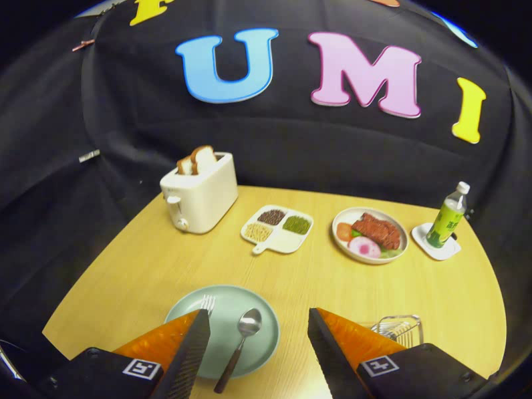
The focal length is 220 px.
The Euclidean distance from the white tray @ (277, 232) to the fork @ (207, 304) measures twenty-seven centimetres.
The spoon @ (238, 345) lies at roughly thirty-two centimetres from the camera.
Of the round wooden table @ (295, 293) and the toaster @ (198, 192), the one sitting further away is the toaster.
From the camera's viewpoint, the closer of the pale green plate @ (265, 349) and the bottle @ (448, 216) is the pale green plate.
